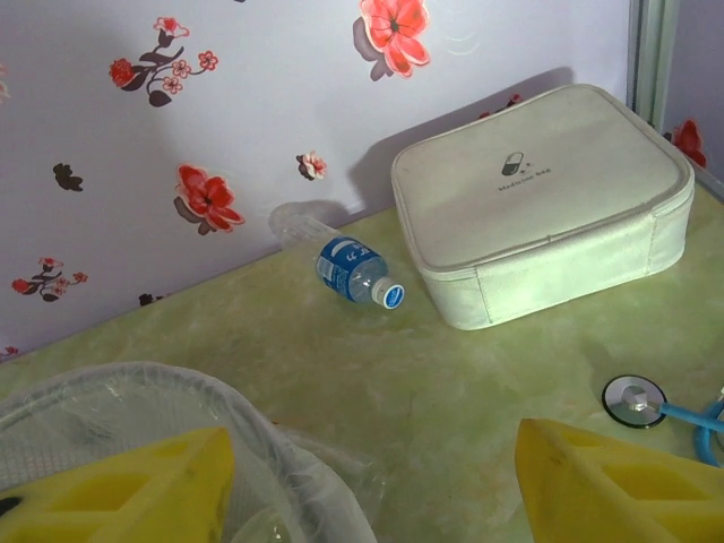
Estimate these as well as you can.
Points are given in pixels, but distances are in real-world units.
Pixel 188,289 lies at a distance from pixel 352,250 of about 33.1 centimetres.
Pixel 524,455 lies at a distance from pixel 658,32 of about 61.1 centimetres.
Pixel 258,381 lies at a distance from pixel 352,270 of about 17.4 centimetres.
